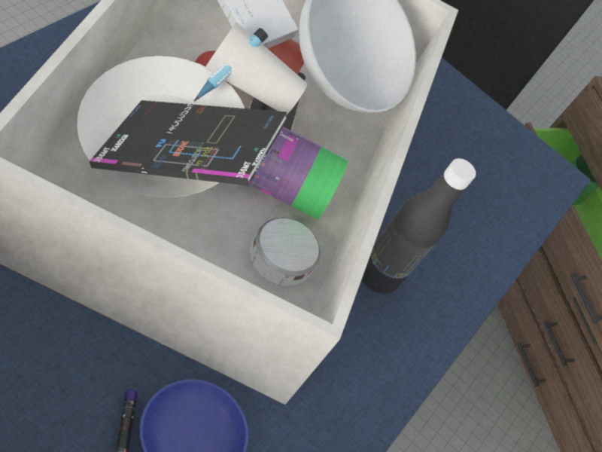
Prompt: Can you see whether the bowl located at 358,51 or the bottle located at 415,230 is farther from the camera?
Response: The bowl is farther.

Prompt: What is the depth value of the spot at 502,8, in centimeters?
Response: The spot at 502,8 sits about 200.3 cm away.

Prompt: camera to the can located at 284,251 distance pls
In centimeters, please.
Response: 99.3 cm from the camera.

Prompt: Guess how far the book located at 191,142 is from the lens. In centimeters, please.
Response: I'd say 89.8 cm.

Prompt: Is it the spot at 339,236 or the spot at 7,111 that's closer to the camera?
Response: It's the spot at 7,111.

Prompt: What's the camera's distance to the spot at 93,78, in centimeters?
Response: The depth is 102.5 cm.

